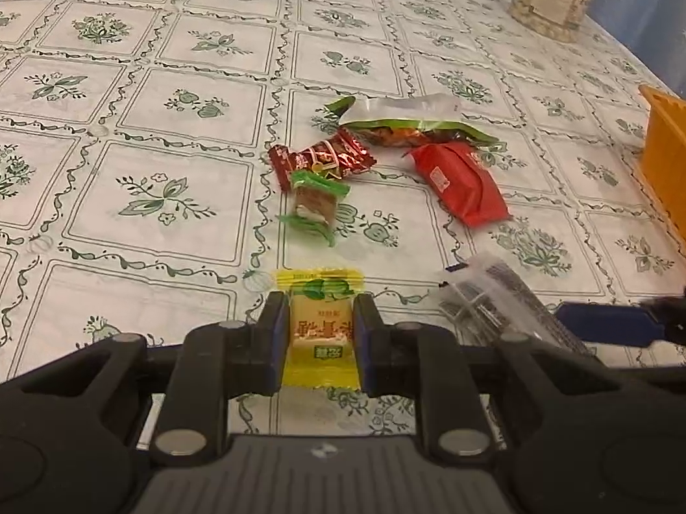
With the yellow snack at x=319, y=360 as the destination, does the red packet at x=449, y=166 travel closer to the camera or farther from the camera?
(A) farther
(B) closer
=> B
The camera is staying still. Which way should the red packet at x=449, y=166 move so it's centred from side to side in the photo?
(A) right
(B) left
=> B
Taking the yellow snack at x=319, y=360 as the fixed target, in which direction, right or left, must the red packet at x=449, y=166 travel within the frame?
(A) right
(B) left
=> B
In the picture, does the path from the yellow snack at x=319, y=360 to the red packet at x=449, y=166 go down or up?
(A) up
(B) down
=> A
